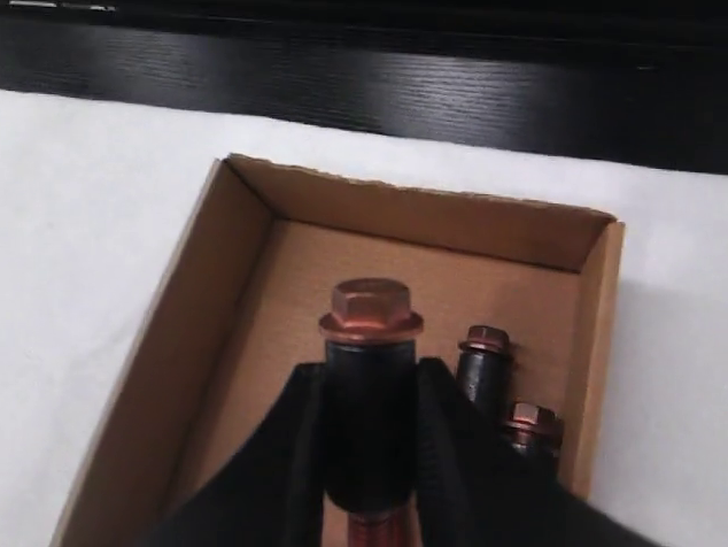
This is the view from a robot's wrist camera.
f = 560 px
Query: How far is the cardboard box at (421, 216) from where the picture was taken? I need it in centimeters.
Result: 25.1
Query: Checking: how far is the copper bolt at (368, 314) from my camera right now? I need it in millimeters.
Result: 107
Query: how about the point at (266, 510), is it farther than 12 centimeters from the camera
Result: no
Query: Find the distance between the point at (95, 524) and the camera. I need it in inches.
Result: 8.6
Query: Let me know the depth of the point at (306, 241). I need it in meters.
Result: 0.297
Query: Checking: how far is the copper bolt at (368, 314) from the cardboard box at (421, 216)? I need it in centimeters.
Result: 15.1
